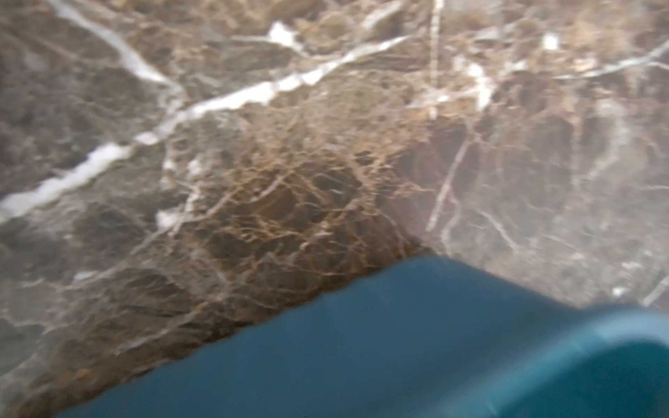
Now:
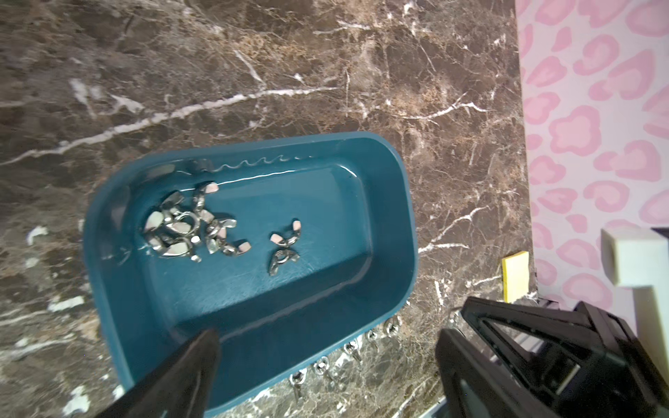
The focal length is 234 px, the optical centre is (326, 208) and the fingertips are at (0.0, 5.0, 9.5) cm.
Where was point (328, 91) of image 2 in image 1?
[379, 54]
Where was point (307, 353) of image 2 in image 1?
out of view
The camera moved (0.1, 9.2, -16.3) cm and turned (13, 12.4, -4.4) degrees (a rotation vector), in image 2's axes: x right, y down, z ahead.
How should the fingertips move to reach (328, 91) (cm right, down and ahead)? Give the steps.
Match in image 1: (379, 54)
Lens distortion: small, but non-square pixels can throw off triangulation
Depth ≈ 26.6 cm
Right of the camera ≈ 0.2 cm
Down from the camera ≈ -12.5 cm
Offset = (right, down, depth) − fingertips = (0.2, -12.5, 26.6) − (0.0, 5.0, 9.5) = (0.2, -17.5, 17.1) cm
Between the fingers? no
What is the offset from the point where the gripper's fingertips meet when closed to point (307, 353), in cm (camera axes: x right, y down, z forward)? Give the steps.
Match in image 1: out of view, so can't triangulate
Depth ≈ 19.8 cm
Right of the camera ≈ -1.6 cm
Down from the camera ≈ 11.5 cm
Offset = (right, down, depth) − fingertips = (-1.6, 11.5, 19.8) − (0.0, 5.0, 9.5) = (-1.6, 6.5, 10.3) cm
Between the fingers? no
